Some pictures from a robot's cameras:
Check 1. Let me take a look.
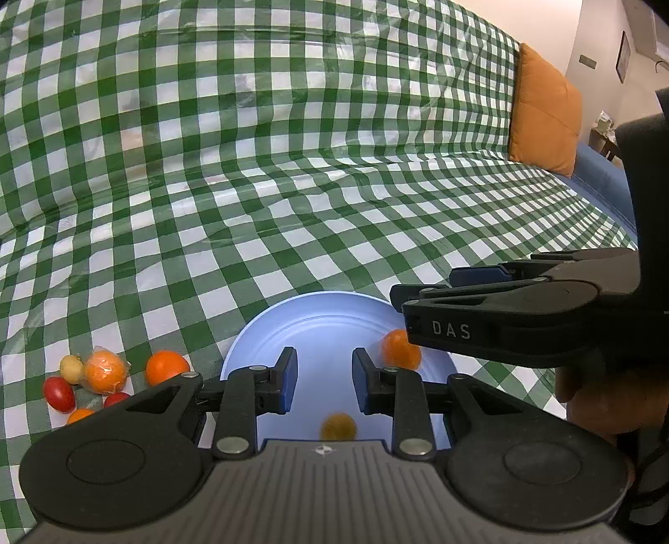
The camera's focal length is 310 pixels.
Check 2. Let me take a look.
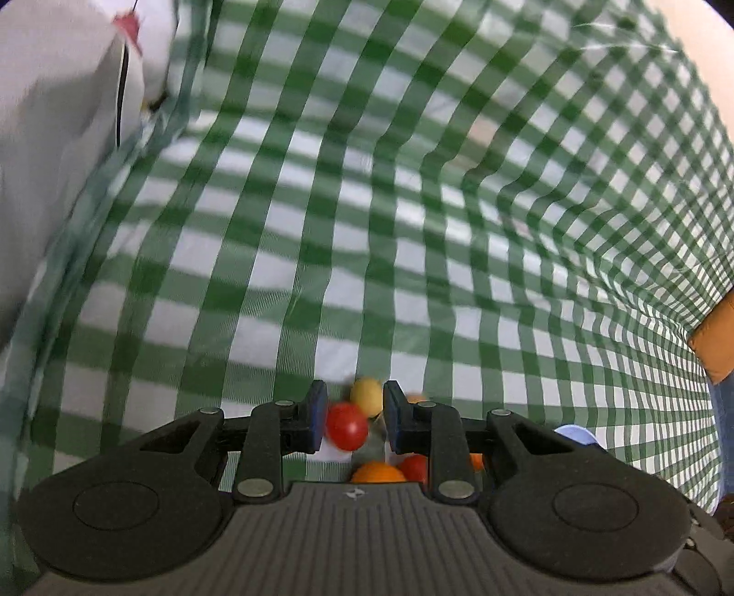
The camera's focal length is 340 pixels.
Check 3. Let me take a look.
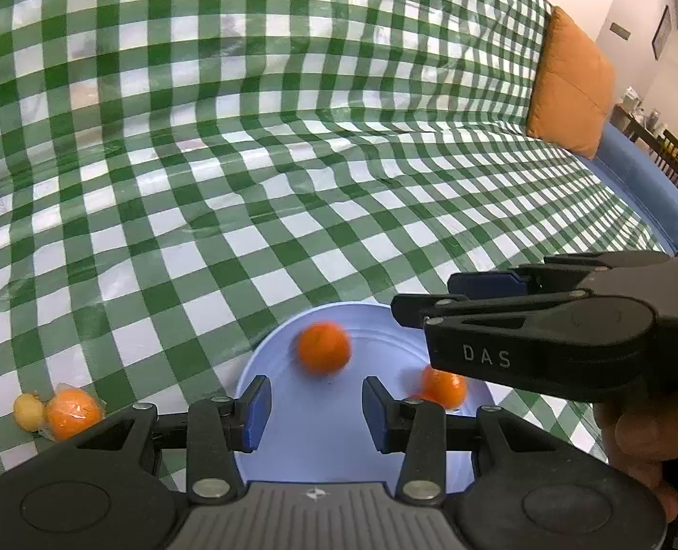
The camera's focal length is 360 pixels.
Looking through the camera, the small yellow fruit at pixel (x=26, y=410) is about 15.4 cm away.
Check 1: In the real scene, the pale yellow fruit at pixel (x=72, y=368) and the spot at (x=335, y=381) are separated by 23.6 cm, point to point.
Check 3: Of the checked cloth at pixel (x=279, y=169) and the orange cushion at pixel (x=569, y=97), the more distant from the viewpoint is the orange cushion.
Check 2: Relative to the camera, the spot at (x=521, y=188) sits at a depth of 40.8 cm.
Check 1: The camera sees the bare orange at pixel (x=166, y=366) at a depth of 21.6 cm.
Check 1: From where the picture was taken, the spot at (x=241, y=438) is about 6.2 cm away.
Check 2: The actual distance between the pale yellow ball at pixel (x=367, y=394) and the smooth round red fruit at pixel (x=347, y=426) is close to 2.9 cm.
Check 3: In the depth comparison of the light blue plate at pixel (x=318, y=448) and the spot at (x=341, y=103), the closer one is the light blue plate at pixel (x=318, y=448).
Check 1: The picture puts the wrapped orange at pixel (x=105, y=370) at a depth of 19.7 cm.
